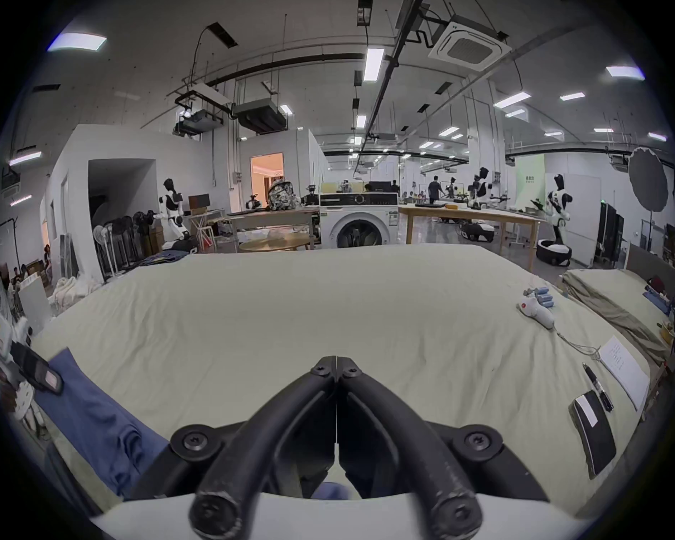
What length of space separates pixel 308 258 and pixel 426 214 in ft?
3.52

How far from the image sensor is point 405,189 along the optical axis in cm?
727.4

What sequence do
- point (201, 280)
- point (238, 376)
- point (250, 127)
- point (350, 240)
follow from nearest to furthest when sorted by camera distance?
point (238, 376), point (201, 280), point (350, 240), point (250, 127)

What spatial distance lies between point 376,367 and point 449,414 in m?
0.14

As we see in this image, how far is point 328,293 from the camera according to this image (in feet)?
1.85

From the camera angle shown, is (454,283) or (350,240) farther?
(350,240)

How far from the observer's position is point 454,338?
350mm

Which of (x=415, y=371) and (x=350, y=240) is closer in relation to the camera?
(x=415, y=371)

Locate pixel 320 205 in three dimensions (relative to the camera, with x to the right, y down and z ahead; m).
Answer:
(-0.125, -0.472, 1.438)

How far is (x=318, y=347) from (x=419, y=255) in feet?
2.19

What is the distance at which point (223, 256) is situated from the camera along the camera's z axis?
3.219 feet

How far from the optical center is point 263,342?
14.71 inches

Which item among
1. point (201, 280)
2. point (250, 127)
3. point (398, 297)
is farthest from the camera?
point (250, 127)

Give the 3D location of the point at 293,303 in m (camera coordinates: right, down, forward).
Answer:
(-0.114, 0.088, 0.519)

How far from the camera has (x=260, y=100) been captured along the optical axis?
12.276 ft

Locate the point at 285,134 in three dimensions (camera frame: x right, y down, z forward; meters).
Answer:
(-1.621, -4.263, 5.387)

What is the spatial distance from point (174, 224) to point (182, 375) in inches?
156.70

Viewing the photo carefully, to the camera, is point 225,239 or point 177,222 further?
point 225,239

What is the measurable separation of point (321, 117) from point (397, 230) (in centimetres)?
795.0

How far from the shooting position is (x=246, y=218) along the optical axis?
161.3 centimetres

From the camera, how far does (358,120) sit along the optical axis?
5.74 meters

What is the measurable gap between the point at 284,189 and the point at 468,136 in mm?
6940

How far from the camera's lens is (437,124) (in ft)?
19.90
